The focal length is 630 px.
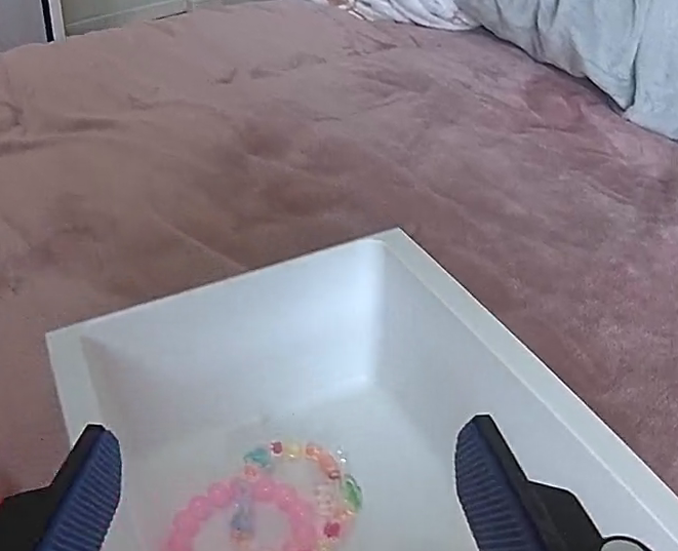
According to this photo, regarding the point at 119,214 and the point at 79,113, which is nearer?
the point at 119,214

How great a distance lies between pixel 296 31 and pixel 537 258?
0.466 m

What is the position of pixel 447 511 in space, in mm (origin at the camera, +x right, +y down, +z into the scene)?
(56, 119, 302)

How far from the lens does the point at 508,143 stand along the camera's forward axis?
0.621 meters

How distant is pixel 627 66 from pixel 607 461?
0.598 m

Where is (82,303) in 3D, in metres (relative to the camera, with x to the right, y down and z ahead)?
(-0.175, 0.019, 0.406)

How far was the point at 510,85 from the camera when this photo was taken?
0.732 m

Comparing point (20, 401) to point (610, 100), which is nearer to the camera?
point (20, 401)

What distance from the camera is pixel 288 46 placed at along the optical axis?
2.407 feet

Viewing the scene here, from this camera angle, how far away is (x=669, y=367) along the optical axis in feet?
1.230

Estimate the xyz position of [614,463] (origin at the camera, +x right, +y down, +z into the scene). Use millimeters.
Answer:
(101, 68, 207)

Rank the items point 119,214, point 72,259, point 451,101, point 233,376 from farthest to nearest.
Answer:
point 451,101 → point 119,214 → point 72,259 → point 233,376

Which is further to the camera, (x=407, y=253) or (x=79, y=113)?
(x=79, y=113)

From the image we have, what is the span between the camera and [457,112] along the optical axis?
0.654 m

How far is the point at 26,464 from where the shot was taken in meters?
0.304

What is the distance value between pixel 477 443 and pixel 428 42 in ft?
2.598

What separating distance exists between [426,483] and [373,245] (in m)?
0.127

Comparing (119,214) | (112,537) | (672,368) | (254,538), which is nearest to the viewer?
(112,537)

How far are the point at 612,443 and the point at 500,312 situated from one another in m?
0.215

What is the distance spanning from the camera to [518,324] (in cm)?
41.5

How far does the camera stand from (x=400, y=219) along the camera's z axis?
0.511 m

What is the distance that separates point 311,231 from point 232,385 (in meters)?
0.194

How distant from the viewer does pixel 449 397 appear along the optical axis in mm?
297
